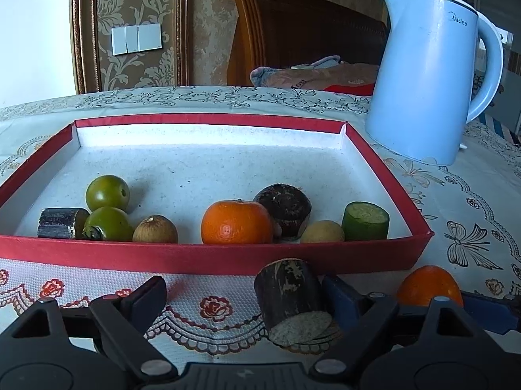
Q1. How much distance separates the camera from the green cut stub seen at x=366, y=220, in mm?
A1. It's about 179 mm away.

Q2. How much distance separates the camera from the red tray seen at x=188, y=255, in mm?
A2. It's about 156 mm away.

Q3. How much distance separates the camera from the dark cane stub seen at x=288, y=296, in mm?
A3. It's about 131 mm away.

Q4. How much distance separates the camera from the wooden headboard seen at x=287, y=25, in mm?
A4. It's about 1149 mm away.

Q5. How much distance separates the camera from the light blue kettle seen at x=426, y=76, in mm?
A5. It's about 292 mm away.

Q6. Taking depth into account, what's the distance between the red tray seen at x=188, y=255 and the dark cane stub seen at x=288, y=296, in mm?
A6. Roughly 58 mm.

